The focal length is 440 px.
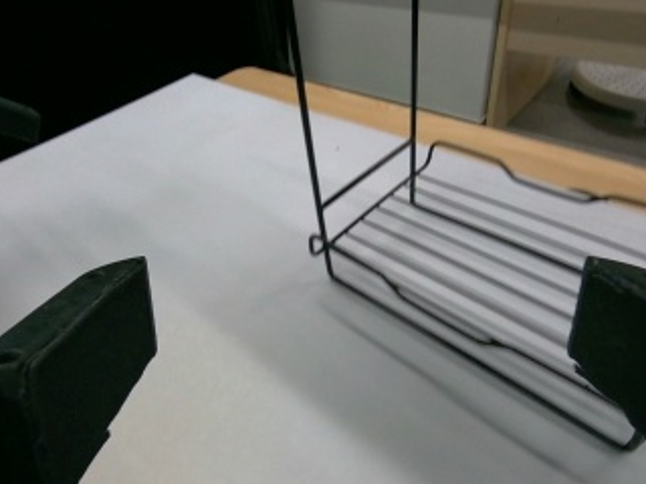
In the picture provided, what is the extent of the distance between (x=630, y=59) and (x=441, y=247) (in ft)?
3.92

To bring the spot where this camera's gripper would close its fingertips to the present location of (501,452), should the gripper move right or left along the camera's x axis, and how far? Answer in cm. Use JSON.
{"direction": "right", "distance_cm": 8.3}

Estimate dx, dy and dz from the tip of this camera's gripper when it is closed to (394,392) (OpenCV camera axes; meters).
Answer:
(0.033, 0.080, 0.140)

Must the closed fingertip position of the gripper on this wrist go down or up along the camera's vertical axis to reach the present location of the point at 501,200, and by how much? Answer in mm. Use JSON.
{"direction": "up", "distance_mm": 41}

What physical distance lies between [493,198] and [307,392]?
22.8 cm

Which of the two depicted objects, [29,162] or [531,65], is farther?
[531,65]

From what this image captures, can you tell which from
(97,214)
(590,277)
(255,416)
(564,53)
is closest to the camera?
(590,277)

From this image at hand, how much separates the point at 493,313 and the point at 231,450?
180 millimetres

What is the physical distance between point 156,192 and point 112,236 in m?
0.07

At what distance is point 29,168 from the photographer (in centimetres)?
50.8

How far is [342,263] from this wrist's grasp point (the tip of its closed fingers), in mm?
221

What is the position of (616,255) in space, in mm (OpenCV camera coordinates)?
(209, 9, 311)

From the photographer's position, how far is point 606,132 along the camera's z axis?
1.50m

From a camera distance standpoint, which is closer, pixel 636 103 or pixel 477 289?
pixel 477 289

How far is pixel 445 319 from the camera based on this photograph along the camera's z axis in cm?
28.6

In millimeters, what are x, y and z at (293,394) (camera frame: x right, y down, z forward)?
(-17, 90, 259)

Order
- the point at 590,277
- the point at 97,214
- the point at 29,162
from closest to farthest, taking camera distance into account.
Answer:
the point at 590,277
the point at 97,214
the point at 29,162

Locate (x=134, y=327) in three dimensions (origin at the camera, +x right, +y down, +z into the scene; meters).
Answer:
(-0.035, 0.016, 0.080)

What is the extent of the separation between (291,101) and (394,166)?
0.736 feet

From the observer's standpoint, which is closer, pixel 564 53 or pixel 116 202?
pixel 116 202

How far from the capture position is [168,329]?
12.01 inches

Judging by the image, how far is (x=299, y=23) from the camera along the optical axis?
177.6 cm

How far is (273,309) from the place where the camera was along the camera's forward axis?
308mm

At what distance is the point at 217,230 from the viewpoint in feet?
1.25

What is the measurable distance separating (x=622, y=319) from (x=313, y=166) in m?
0.20

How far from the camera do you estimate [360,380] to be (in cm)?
26.0

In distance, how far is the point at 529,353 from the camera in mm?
261
